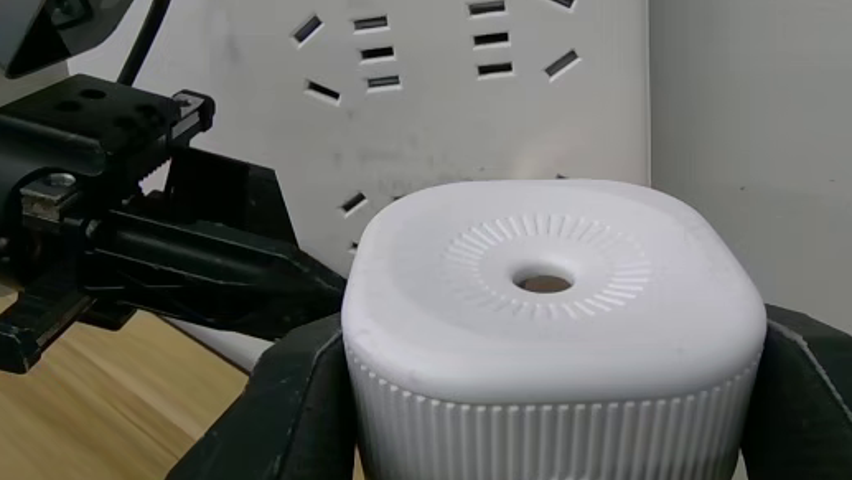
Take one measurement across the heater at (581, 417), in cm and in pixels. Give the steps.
Real size ≈ 4.9 cm
Edges: (358, 417), (744, 417)
Apparent size = 744 - 358 = 386 px
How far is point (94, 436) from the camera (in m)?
0.43
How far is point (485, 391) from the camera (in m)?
0.07
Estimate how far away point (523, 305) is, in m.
0.08
